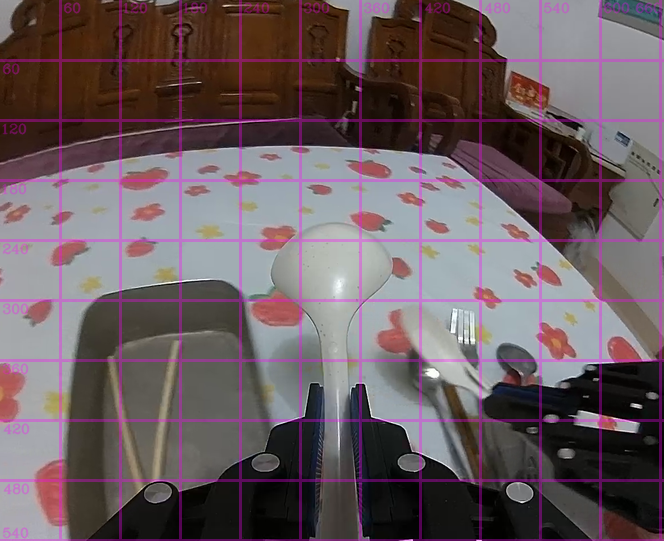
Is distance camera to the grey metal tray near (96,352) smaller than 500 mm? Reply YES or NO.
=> YES
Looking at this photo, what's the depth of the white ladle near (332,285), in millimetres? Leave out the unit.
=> 141
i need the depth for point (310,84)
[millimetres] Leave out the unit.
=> 1160
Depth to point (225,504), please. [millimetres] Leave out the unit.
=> 59
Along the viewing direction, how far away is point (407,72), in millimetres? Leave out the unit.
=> 1250
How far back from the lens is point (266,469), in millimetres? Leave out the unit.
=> 71
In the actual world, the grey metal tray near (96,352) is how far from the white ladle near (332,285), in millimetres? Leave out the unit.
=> 194
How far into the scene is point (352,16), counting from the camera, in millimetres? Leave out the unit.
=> 1104
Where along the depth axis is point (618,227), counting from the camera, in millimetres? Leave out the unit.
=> 1348
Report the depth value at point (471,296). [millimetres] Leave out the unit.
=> 367
